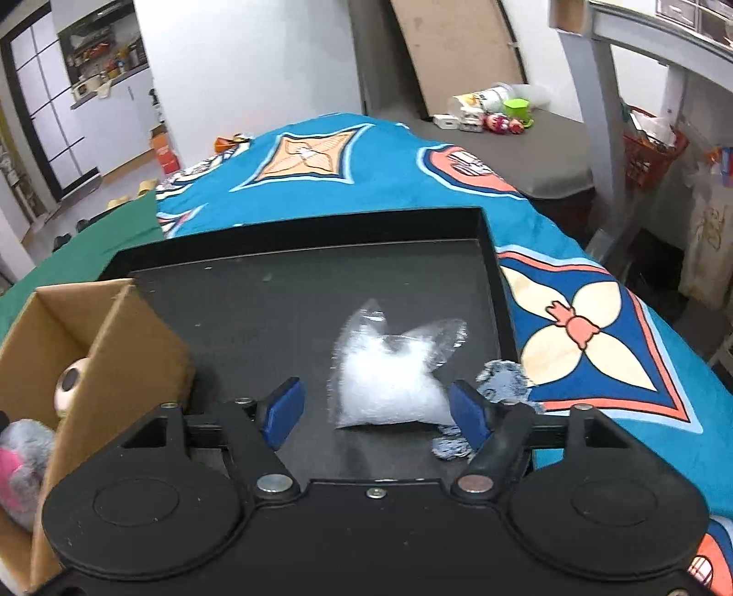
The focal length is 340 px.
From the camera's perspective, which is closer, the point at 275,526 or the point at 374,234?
the point at 275,526

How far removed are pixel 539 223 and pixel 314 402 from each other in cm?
26.3

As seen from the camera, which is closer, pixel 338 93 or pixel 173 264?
pixel 173 264

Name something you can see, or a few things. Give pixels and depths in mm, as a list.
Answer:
- bag (390, 375): 184 mm

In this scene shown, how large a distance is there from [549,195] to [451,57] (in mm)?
468

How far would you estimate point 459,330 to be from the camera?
0.606 ft

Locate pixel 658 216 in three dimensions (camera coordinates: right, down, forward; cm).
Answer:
(62.4, -19.0, 55.0)

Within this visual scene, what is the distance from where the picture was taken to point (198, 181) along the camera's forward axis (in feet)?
1.588

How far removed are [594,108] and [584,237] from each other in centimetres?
32.3

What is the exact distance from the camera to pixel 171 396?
191 mm

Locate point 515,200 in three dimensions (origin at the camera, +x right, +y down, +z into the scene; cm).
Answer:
(14.9, -10.9, 33.6)

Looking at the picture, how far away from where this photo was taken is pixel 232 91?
1213 millimetres

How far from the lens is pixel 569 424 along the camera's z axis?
0.253ft

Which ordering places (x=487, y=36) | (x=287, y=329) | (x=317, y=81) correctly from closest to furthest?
(x=287, y=329)
(x=487, y=36)
(x=317, y=81)

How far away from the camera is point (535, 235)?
0.293 m

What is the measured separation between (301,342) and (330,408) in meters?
0.060

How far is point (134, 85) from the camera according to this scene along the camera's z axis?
164.4 centimetres

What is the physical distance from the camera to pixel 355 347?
193 mm
